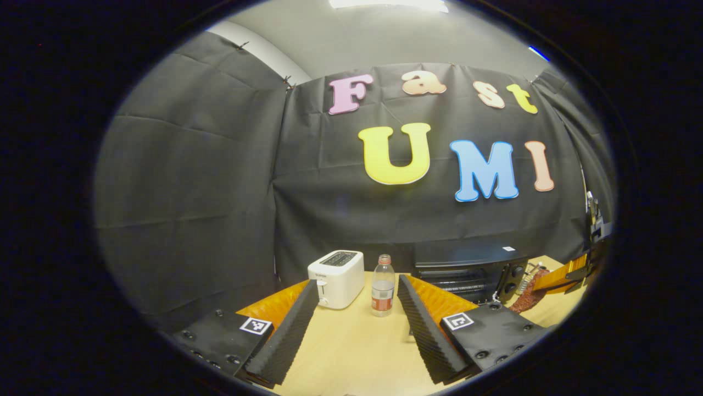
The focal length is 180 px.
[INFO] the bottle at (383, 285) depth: 16.8 inches
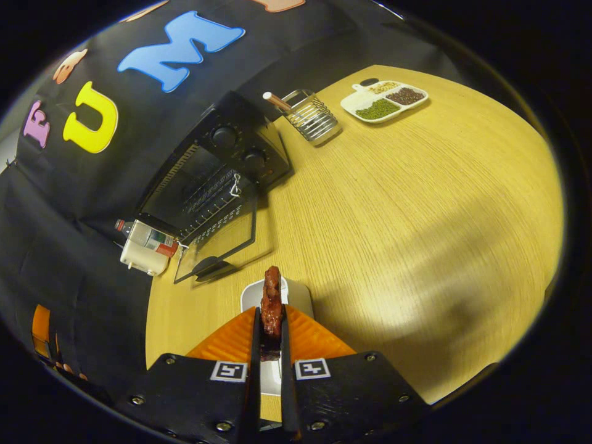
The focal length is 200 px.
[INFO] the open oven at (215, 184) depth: 17.3 inches
